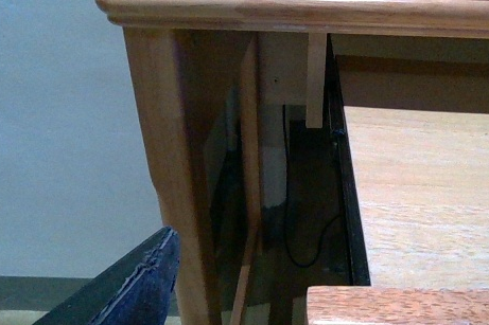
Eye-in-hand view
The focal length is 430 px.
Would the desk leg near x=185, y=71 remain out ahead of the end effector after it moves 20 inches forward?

no

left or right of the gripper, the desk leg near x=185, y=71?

left

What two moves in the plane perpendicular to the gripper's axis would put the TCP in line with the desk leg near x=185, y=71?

4.0 inches to the left, 1.4 inches down

